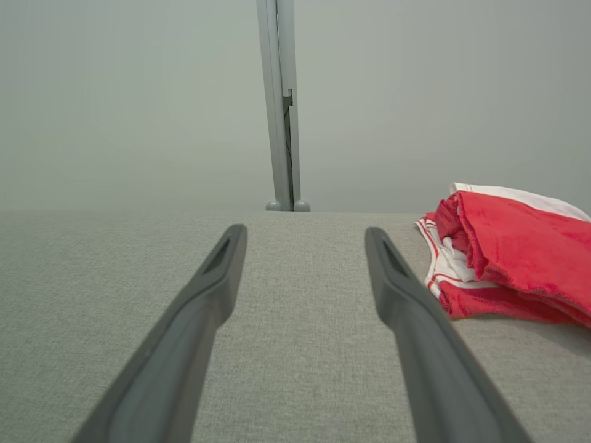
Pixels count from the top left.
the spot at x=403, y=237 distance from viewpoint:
36.5 centimetres
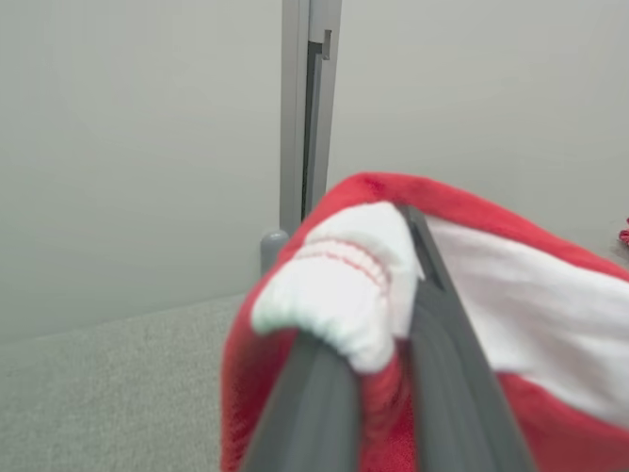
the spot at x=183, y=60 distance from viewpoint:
47.8 centimetres
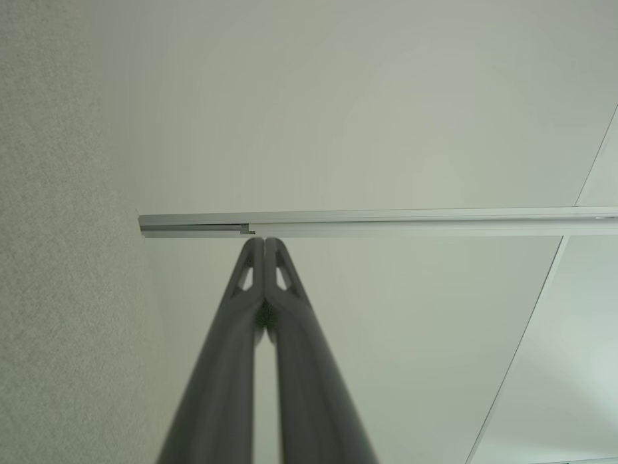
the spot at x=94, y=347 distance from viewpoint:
25.9 centimetres
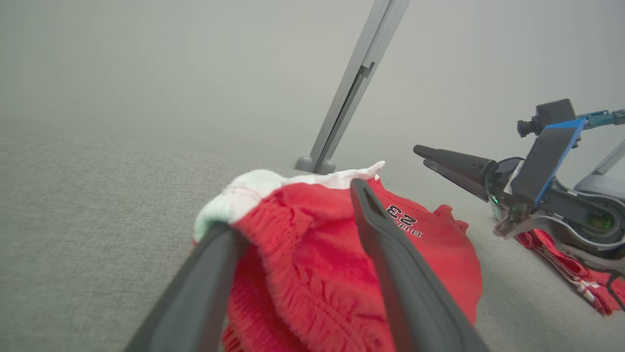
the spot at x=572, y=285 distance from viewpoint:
32.6 centimetres
